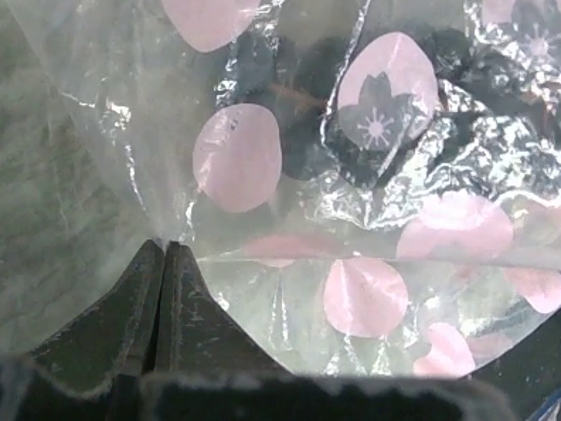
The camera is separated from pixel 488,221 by 156 mm.
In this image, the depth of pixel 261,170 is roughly 156 mm.
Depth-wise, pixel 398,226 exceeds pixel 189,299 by 52 mm.
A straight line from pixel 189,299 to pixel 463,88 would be 91 mm long.
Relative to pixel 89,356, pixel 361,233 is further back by 78 mm.
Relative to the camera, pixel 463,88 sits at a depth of 154 mm.
